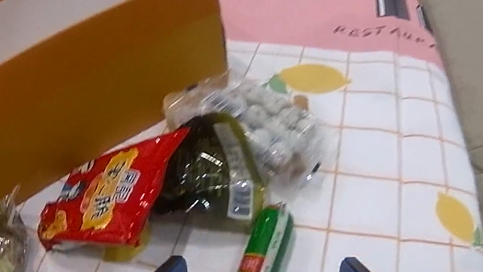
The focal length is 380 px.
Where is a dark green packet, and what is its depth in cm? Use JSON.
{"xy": [213, 174], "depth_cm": 24.2}
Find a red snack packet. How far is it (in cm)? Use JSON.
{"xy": [106, 199], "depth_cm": 21.4}
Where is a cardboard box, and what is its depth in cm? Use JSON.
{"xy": [67, 62], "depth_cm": 22.8}
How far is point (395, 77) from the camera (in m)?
0.341
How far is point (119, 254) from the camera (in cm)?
23.9
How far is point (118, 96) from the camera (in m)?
0.274
